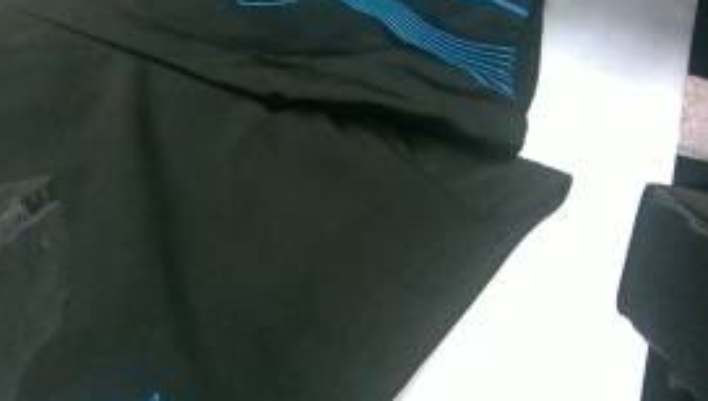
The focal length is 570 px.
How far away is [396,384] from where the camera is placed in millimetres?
189

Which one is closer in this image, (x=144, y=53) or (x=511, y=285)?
(x=511, y=285)

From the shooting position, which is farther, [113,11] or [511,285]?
[113,11]

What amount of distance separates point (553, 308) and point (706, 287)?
148 mm

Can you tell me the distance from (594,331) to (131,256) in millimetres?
171

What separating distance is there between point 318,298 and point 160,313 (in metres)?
0.06

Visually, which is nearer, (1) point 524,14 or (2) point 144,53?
(2) point 144,53

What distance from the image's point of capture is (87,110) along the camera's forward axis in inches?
9.66

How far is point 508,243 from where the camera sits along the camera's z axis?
9.41 inches

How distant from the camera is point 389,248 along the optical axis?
22.3 cm

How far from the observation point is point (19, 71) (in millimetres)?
256

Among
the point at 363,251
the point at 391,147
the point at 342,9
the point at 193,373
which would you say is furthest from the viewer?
the point at 342,9

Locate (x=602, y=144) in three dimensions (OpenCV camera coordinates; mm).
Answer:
(122, -28, 295)

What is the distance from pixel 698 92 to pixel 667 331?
159.1 centimetres

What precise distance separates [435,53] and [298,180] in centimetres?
12.3

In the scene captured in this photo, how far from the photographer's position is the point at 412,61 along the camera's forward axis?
11.37 inches

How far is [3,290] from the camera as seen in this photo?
70 millimetres

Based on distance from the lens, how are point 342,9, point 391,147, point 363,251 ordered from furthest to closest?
point 342,9, point 391,147, point 363,251

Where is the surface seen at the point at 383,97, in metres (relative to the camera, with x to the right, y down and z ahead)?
(0.013, -0.048, 0.265)

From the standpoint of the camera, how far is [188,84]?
267mm

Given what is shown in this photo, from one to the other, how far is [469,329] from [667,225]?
131 millimetres

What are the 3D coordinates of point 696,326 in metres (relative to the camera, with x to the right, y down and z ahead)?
(0.045, 0.017, 0.081)

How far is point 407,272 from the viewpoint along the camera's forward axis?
0.22 meters
